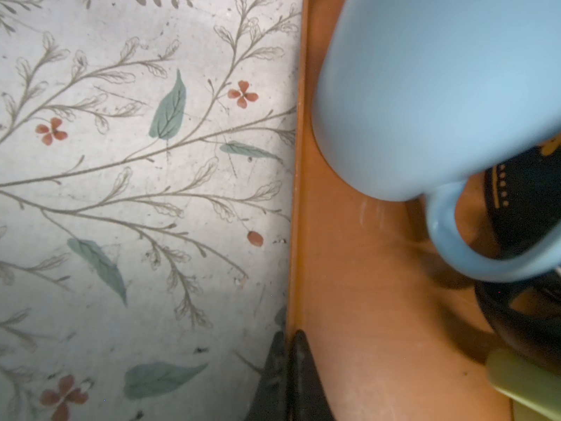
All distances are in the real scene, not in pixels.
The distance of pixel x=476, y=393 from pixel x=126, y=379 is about 0.15 m.
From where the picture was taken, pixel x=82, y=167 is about 0.11 m away.
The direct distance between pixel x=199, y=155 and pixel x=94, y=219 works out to 0.05 m.
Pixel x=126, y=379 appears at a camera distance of 0.10 m.
